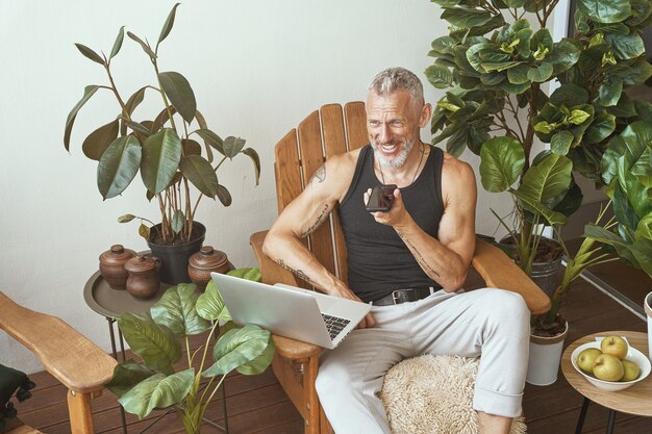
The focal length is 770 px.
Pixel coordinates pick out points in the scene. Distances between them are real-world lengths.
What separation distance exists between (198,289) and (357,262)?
55 centimetres

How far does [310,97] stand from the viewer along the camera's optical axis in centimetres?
312

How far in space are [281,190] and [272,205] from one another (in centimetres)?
43

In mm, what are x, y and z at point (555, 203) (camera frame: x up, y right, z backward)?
(51, 860, -2900)

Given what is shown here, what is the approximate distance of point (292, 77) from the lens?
10.0 ft

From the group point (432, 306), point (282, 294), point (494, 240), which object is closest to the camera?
point (282, 294)

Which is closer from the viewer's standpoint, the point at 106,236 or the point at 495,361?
the point at 495,361

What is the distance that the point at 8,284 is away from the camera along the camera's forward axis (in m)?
2.87

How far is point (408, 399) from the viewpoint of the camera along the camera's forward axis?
7.24ft

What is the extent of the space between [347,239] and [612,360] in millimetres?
962

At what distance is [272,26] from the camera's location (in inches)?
116

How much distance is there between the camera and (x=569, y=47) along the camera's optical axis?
268cm

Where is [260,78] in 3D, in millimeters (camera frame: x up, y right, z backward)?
(536, -252, -2996)

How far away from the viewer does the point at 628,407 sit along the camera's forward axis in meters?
2.22

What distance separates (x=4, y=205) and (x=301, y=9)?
4.32 feet

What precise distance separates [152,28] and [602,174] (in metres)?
1.68

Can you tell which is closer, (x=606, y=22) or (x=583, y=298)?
(x=606, y=22)

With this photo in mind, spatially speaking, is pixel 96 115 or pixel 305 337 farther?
pixel 96 115

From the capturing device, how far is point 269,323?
7.11 ft

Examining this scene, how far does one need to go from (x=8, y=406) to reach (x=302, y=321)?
84 cm

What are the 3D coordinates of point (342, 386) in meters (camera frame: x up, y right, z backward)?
(-0.49, 0.05, -2.21)

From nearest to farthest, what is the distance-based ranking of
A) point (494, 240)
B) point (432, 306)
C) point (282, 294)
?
1. point (282, 294)
2. point (432, 306)
3. point (494, 240)

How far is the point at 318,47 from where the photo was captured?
306cm
